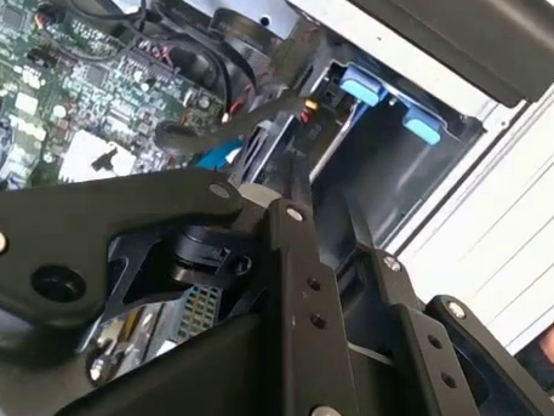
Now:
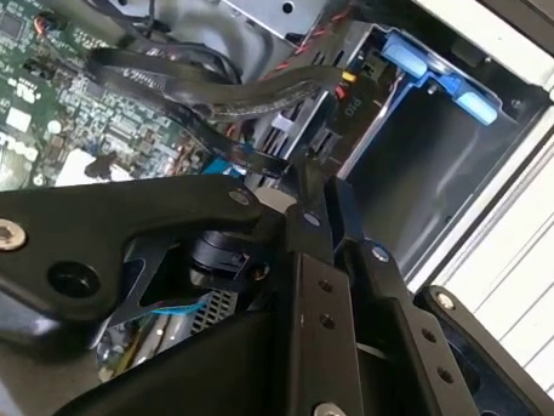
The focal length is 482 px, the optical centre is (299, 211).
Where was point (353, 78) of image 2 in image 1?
[315, 106]
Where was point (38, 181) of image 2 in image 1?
[47, 158]
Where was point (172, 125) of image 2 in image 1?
[167, 108]
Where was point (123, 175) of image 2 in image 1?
[123, 154]
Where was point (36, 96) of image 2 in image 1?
[41, 82]
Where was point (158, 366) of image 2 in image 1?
on the gripper
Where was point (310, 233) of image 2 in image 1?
moved
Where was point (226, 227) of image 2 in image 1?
moved
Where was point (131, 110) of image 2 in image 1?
[129, 95]
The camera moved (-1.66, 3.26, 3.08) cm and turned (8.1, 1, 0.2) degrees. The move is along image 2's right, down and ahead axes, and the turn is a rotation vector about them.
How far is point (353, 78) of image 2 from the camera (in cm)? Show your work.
Same point in image 1: (315, 106)
Lens distortion: small
Without the rotation = (315, 106) rotated by (-8.1, -1, -0.2) degrees = (306, 176)
Shift in y = 176 - 78 = 98 px
Pixels from centre = 176 - 211 = -35 px
Depth = (focal length × move down - pixels from centre × move ahead) / shift = (482 × 3.26 - (-35) × 3.08) / 98 = (1571.32 - (-107.8)) / 98 = 1679.12 / 98 = 17.1 cm
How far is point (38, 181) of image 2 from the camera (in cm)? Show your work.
Same point in image 1: (47, 158)
Lens distortion: small
Without the rotation = (47, 158) rotated by (-8.1, -1, -0.2) degrees = (38, 227)
Shift in y = 227 - 181 = 46 px
Pixels from centre = 227 - 211 = 16 px
Depth = (focal length × move down - pixels from centre × move ahead) / shift = (482 × 3.26 - 16 × 3.08) / 46 = (1571.32 - 49.28) / 46 = 1522.04 / 46 = 33.1 cm
